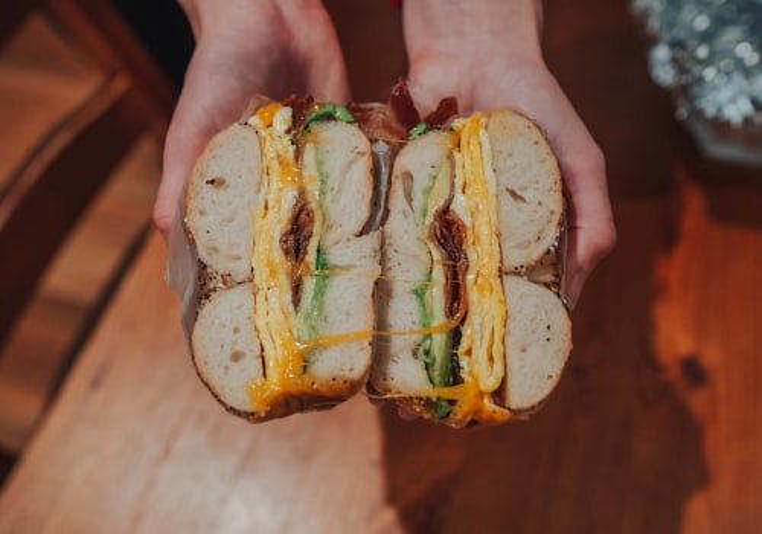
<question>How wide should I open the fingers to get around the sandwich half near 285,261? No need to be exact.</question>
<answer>6 cm</answer>
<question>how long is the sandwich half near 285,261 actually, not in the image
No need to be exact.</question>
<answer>10 cm</answer>
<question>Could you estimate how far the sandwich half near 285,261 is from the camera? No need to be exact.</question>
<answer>41 cm</answer>
